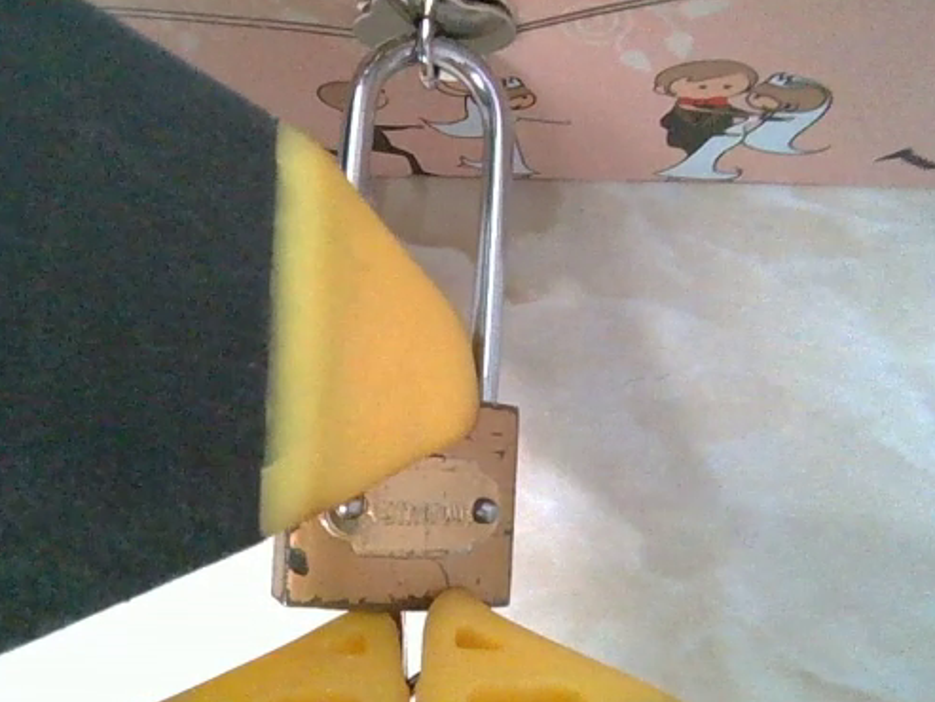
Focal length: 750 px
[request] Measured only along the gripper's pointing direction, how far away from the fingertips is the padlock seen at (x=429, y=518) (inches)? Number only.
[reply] 0.2
